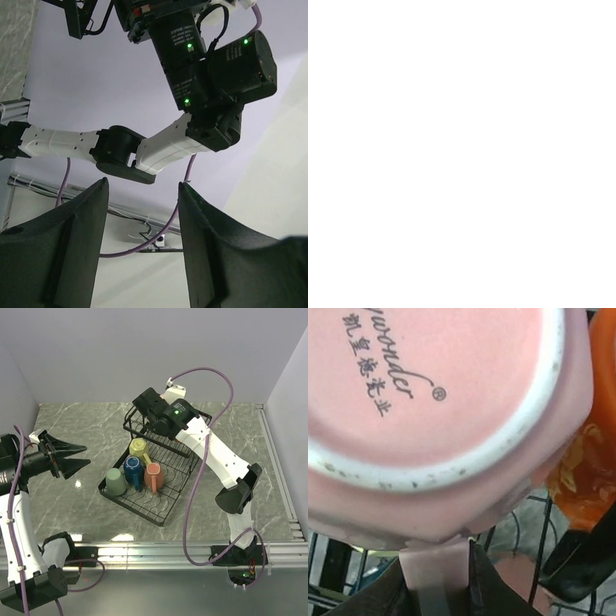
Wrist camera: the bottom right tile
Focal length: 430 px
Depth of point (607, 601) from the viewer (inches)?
about 15.3 inches
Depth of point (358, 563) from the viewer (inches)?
about 17.2 inches
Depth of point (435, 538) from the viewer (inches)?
about 3.3 inches
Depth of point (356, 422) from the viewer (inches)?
about 3.1 inches
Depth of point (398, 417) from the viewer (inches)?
about 3.2 inches
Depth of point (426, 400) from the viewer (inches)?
about 3.2 inches
